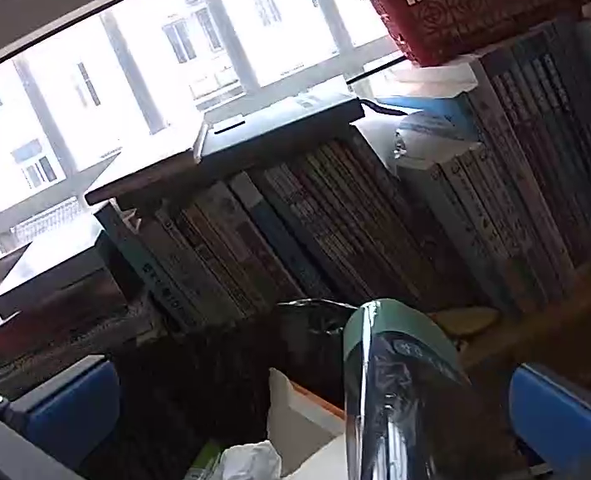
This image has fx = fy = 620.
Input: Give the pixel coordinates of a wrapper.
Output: (394, 399)
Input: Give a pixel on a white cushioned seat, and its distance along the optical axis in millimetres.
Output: No white cushioned seat in this image.
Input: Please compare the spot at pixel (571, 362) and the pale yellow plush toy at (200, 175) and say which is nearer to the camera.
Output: Not in the image.
